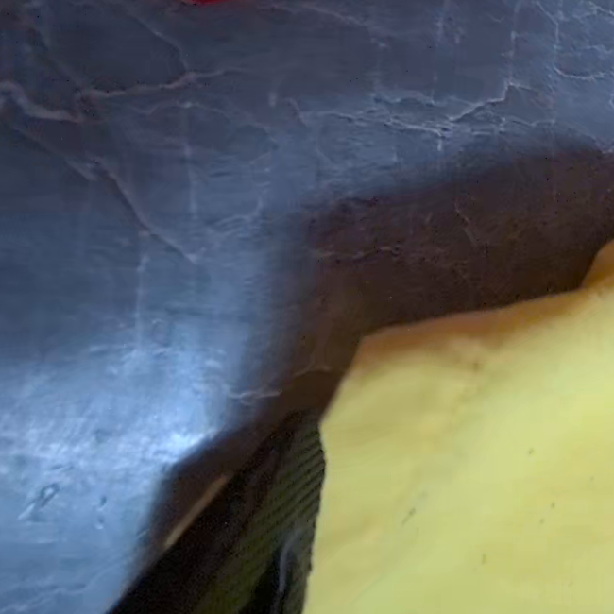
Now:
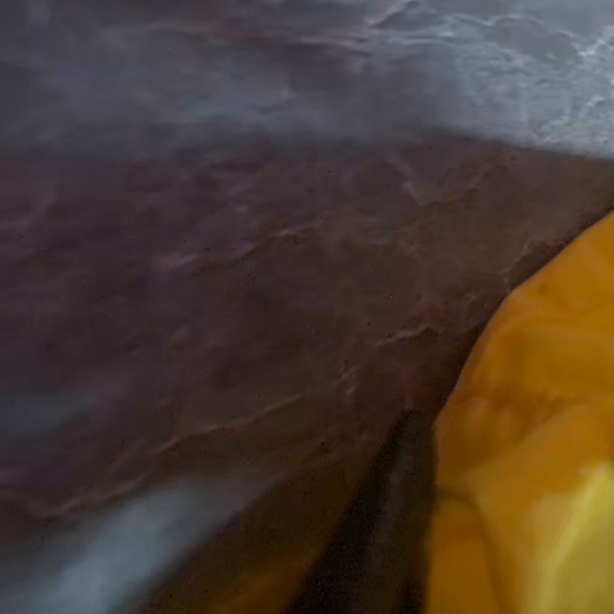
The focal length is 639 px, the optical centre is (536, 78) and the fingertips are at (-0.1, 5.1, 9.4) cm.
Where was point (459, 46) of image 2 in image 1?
[510, 138]
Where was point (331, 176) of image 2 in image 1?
[417, 215]
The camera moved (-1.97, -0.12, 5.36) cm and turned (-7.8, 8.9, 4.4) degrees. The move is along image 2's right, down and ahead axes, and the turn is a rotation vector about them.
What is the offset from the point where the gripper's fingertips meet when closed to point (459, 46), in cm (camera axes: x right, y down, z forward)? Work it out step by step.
In image 1: (510, 138)
Lens distortion: small
With the camera's turn undone = (510, 138) rotated by (7.8, -8.9, -4.4) degrees = (411, 57)
Parallax in x = 411 - 459 = -48 px
Pixels from centre = 411 - 536 = -125 px
Depth = (focal length · move right - pixels from centre · move ahead) / parallax = (639 · (-1.97) - (-125) · 5.36) / (-48) = (-1258.83 - (-670)) / (-48) = -588.83 / (-48) = 12.3 cm
Right of the camera = (x - centre x) · depth / focal length = (459 - 536) · 12.3 / 639 = -1.5 cm
Down from the camera = (y - centre y) · depth / focal length = (46 - 78) · 12.3 / 639 = -0.6 cm
From the fingertips = (right, down, depth) - fingertips = (-1.5, -0.6, 12.3) - (-0.1, 5.1, 9.4) = (-1.4, -5.7, 2.9) cm
Between the fingers? no
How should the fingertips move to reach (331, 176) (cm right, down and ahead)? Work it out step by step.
In image 1: (417, 215)
Lens distortion: small, but non-square pixels can throw off triangulation
Depth by eye ≈ 10.5 cm
Right of the camera = (x - centre x) · depth / focal length = (331 - 536) · 10.5 / 639 = -3.4 cm
Down from the camera = (y - centre y) · depth / focal length = (176 - 78) · 10.5 / 639 = 1.6 cm
From the fingertips = (right, down, depth) - fingertips = (-3.4, 1.6, 10.5) - (-0.1, 5.1, 9.4) = (-3.3, -3.5, 1.1) cm
Between the fingers? no
